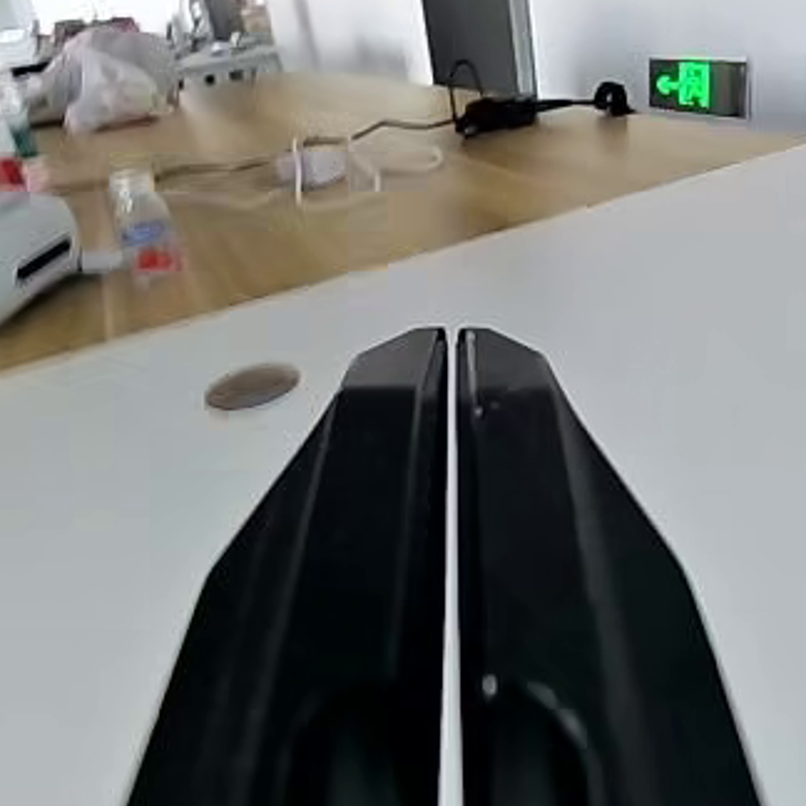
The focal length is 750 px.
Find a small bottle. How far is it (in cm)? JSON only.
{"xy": [145, 220], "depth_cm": 54.6}
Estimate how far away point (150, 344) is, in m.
0.459
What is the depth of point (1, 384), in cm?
43.2
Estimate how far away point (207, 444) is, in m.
0.347
